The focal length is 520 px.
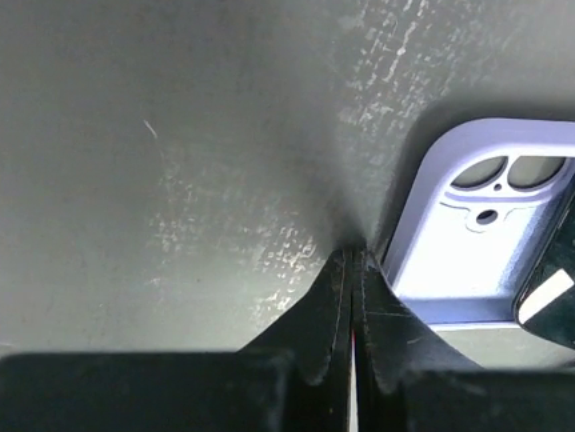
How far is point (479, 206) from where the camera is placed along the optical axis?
0.437 feet

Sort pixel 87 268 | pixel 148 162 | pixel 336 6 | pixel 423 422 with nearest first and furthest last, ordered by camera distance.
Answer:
pixel 423 422 → pixel 336 6 → pixel 148 162 → pixel 87 268

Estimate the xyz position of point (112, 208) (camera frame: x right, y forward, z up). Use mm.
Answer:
(-40, 127, 2)

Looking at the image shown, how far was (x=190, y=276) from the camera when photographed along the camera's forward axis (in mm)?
148

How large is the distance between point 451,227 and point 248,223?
0.055 meters

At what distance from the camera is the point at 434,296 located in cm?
16.3

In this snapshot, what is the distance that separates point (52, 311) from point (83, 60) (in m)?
0.081

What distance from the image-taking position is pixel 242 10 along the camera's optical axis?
9.4cm

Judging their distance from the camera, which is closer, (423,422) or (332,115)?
(423,422)

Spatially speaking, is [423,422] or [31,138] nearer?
[423,422]

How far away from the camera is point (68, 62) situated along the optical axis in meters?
0.099

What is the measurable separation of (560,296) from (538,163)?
0.049 metres

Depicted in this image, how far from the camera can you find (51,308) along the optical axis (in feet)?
0.498

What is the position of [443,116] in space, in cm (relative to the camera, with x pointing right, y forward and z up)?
(3.6, 11.5, 2.3)

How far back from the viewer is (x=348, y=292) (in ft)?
0.359

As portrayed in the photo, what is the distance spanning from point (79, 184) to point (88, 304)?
45 mm

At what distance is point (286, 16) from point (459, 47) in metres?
0.036

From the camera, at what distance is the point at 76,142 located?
11.2 centimetres

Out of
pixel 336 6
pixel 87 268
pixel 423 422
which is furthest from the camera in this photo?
pixel 87 268

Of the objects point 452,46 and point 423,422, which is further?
point 452,46

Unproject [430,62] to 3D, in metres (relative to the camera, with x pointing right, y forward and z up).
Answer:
(0.030, 0.105, 0.032)

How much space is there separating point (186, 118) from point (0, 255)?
61 millimetres

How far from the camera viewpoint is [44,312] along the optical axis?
0.153 meters
